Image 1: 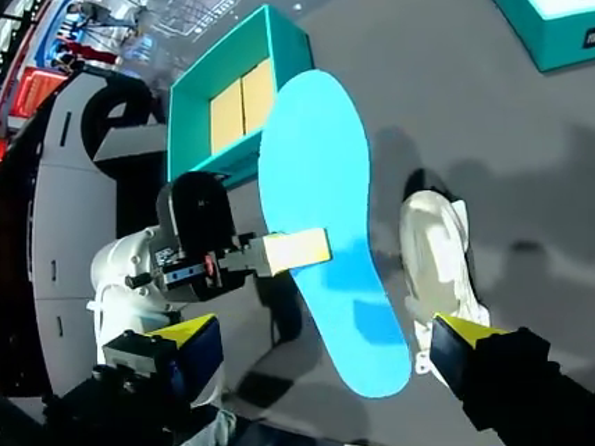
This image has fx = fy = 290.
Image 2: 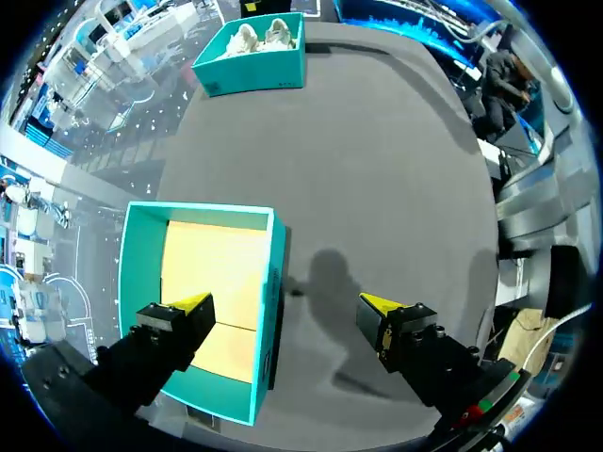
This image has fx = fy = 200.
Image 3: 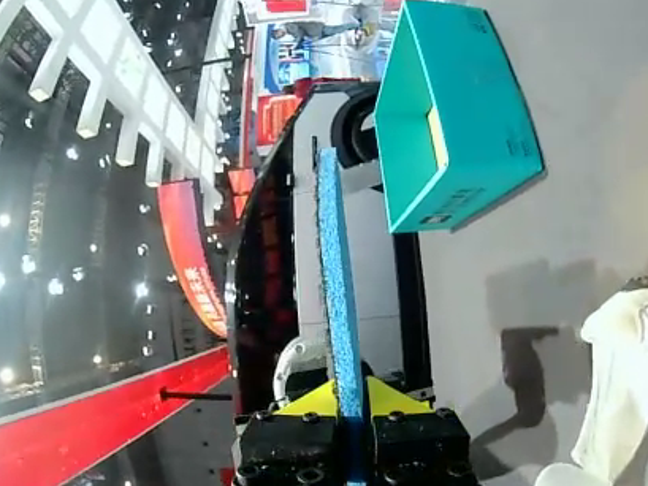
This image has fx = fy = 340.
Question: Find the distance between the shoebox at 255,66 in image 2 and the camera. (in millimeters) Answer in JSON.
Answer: {"answer_mm": 389}

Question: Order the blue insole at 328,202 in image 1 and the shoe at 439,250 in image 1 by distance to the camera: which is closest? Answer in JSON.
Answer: {"answer": "blue insole"}

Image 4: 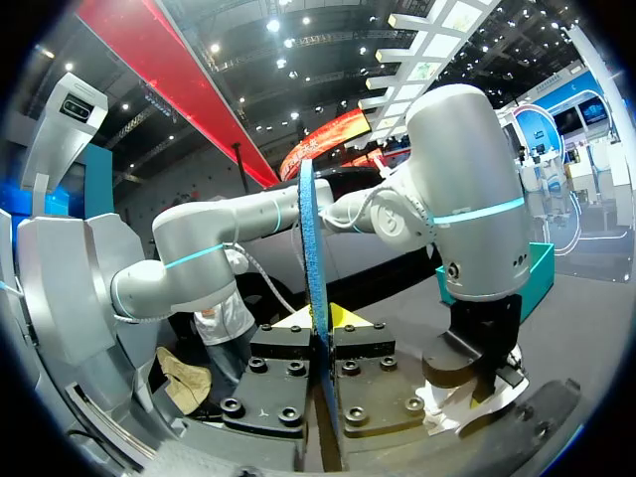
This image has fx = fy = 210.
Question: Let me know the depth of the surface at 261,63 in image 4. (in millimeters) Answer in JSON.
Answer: {"answer_mm": 3875}

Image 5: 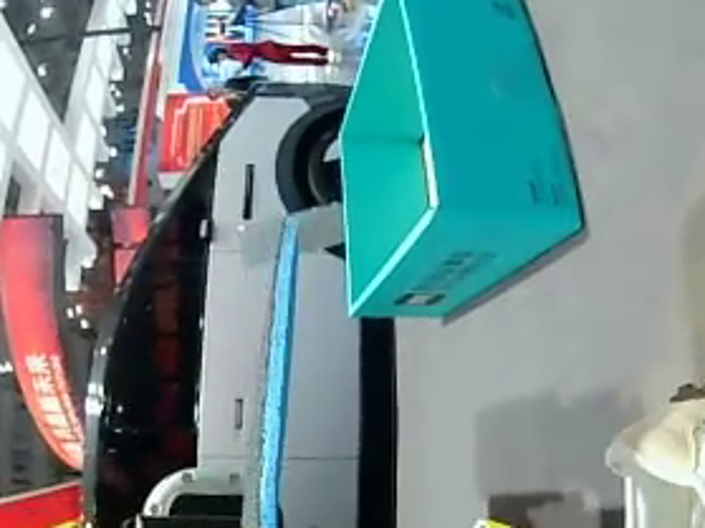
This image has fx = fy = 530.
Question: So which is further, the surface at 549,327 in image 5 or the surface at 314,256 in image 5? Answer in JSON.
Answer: {"answer": "surface at 314,256 in image 5"}

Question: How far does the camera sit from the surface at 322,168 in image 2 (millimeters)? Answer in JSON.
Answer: {"answer_mm": 420}

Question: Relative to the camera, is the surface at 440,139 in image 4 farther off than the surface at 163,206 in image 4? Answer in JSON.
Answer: {"answer": false}

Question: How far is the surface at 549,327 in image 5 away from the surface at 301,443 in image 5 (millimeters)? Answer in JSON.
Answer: {"answer_mm": 2275}

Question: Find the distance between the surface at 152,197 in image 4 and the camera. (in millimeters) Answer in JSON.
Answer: {"answer_mm": 5432}

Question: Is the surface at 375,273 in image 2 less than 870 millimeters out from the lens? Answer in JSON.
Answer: {"answer": true}

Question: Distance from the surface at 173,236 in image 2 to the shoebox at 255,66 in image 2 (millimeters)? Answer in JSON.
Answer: {"answer_mm": 477}

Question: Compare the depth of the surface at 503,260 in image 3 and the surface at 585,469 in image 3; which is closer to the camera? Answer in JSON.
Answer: {"answer": "surface at 585,469 in image 3"}

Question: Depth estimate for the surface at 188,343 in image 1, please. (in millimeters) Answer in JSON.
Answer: {"answer_mm": 81}

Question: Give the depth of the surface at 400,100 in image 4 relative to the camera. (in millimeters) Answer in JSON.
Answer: {"answer_mm": 6195}

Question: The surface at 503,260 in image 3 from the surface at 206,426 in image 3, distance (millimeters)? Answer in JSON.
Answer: {"answer_mm": 7167}

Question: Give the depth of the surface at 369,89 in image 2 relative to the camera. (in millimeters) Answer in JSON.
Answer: {"answer_mm": 460}

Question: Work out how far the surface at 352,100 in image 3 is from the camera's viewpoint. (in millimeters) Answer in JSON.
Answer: {"answer_mm": 2903}

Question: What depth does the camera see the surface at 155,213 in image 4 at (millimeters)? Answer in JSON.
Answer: {"answer_mm": 5364}

